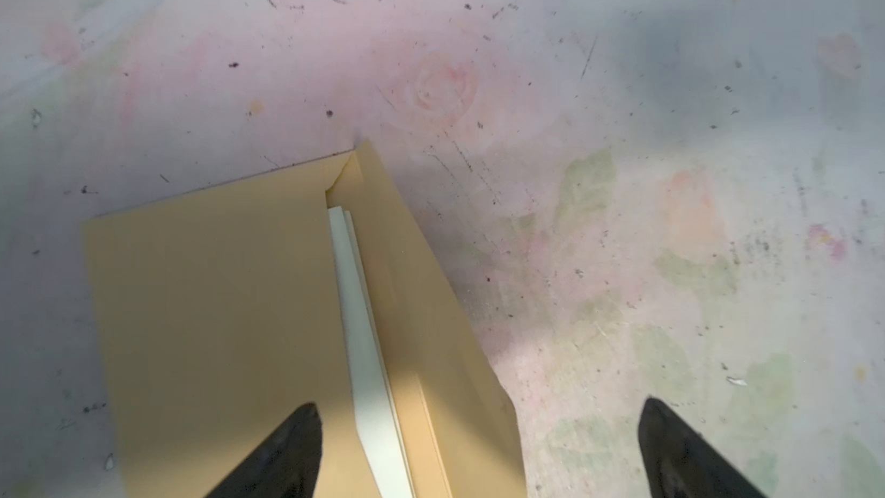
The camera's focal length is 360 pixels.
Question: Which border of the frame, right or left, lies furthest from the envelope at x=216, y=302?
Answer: right

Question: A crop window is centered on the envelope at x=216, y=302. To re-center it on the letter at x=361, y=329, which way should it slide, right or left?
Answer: right

